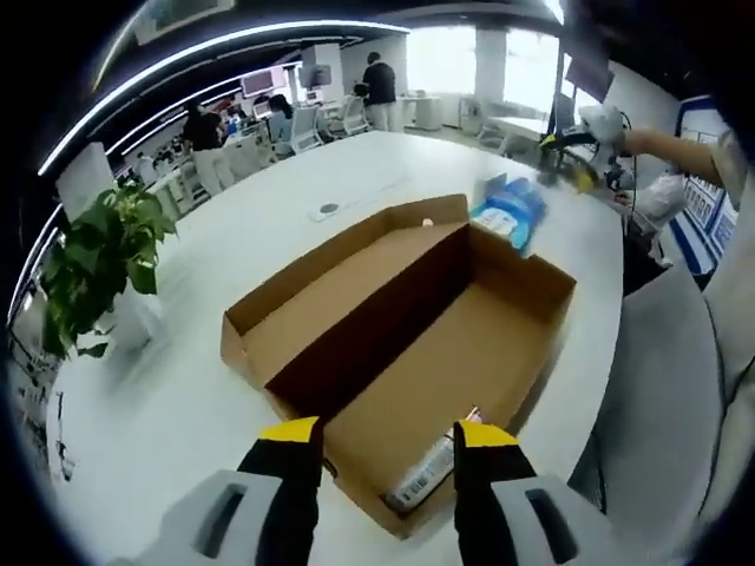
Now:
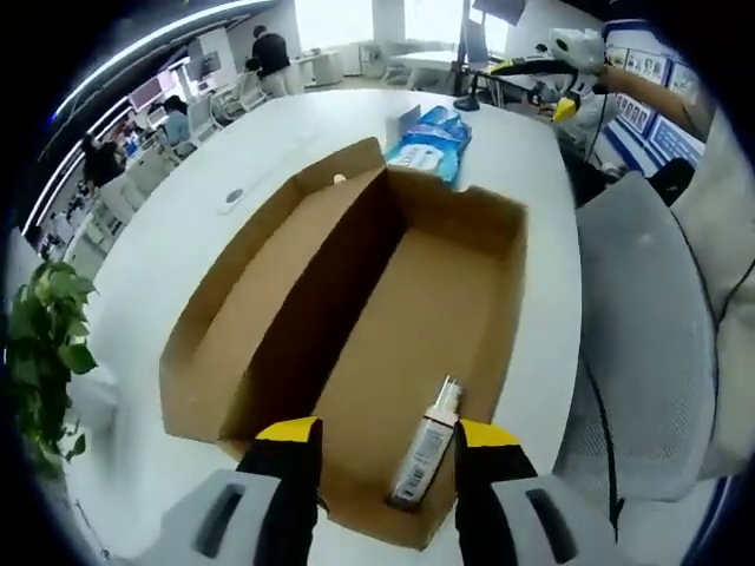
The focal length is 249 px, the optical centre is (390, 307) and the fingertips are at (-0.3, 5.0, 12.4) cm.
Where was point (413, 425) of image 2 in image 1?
[432, 441]
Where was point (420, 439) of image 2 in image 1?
[435, 454]
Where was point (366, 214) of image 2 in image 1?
[442, 258]
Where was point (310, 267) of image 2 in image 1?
[381, 291]
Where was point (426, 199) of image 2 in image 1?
[494, 259]
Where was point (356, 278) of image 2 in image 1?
[419, 310]
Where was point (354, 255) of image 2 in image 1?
[424, 289]
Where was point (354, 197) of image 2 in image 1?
[435, 241]
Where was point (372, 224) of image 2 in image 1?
[444, 269]
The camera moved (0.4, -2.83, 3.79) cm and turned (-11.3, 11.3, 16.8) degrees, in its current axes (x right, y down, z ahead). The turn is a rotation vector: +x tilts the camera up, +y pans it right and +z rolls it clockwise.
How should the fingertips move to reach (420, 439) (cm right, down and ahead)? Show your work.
Same point in image 1: (435, 454)
Lens distortion: noticeable, but triangulation still works here
Without the rotation = (435, 454) rotated by (11.3, -11.3, -16.8) degrees = (414, 382)
Parallax in y = 382 - 439 = -57 px
Pixels from centre = 382 - 307 = 75 px
Depth = (focal length * move down - pixels from centre * move ahead) / parallax = (249 * (-2.83) - 75 * 3.79) / (-57) = (-704.67 - 284.25) / (-57) = -988.92 / (-57) = 17.3 cm
Right of the camera: about 2.4 cm
Down from the camera: about 10.2 cm
From the fingertips = (right, down, depth) - fingertips = (2.4, 10.2, 17.3) - (-0.3, 5.0, 12.4) = (2.7, 5.2, 4.9) cm
Is that point where the fingertips would close? no
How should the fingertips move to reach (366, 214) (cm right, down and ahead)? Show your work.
Same point in image 1: (442, 258)
Lens distortion: too large to triangulate
Depth: about 22.9 cm
Right of the camera: about -2.3 cm
Down from the camera: about -9.1 cm
From the fingertips = (right, down, depth) - fingertips = (-2.3, -9.1, 22.9) - (-0.3, 5.0, 12.4) = (-2.0, -14.1, 10.5) cm
Is that point where the fingertips would close? no
